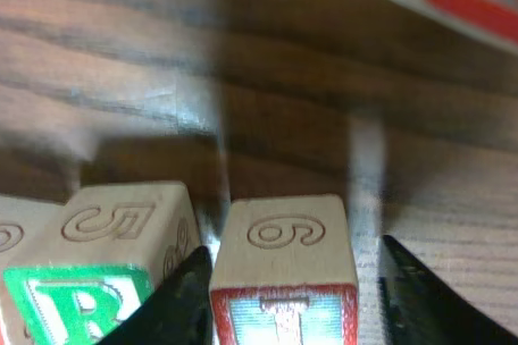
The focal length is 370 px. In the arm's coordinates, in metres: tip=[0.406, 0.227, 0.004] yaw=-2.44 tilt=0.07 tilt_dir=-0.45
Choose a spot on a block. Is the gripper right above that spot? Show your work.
Block: pixel (283, 286)
Where the gripper would land: (285, 274)
Gap right in the image: about 0.000 m
Gap up in the image: about 0.013 m (measured parallel to the ground, though from here the point appears below the landing spot)
Image right, in the arm's axes = (cos(yaw), sin(yaw)) = (cos(-2.44), sin(-2.44)) = (-0.764, -0.645)
Image up, in the arm's axes = (-sin(yaw), cos(yaw)) = (0.645, -0.764)
Move = gap right * image right + gap up * image up = 0.000 * (-0.764, -0.645) + 0.013 * (0.645, -0.764) = (0.008, -0.010) m
Goal = tip + move = (0.406, 0.227) + (0.008, -0.010) = (0.414, 0.217) m
Distance to move = sqrt(0.008^2 + (-0.010)^2) = 0.013 m
Lined up (within 0.02 m)? 0.013 < 0.02, so yes
